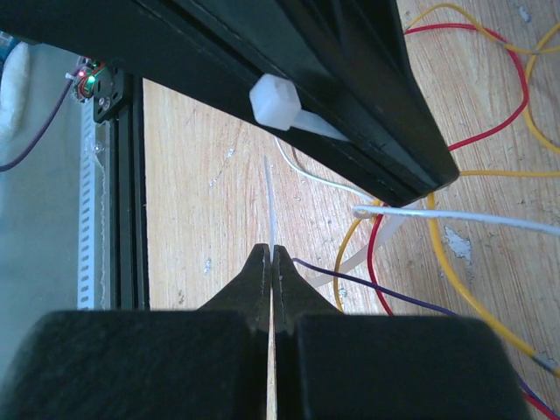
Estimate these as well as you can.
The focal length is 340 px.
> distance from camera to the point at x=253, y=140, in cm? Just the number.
24.4
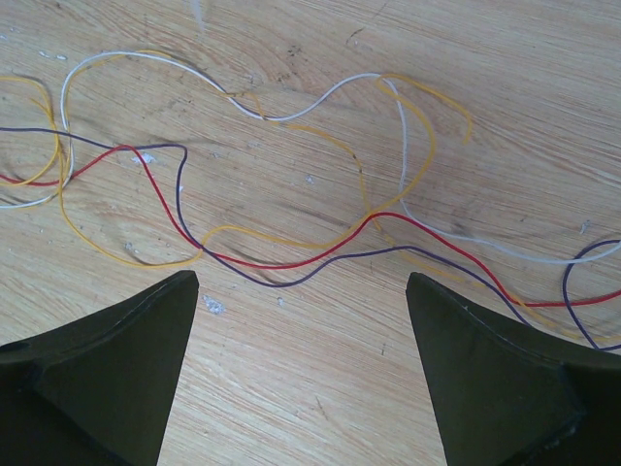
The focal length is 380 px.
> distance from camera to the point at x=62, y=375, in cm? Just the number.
6.8
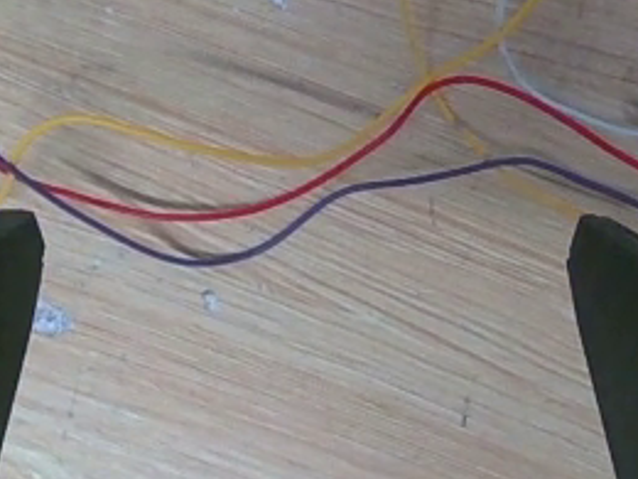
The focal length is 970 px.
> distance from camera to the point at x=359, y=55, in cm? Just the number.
25.6
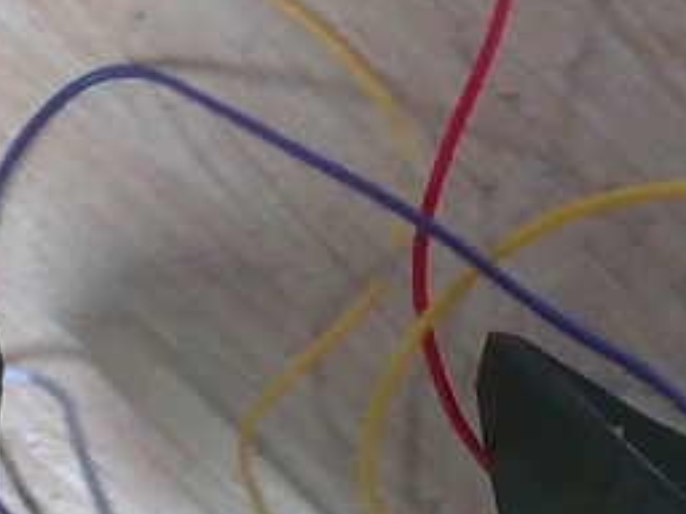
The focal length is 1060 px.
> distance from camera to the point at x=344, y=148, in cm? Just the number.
15.6
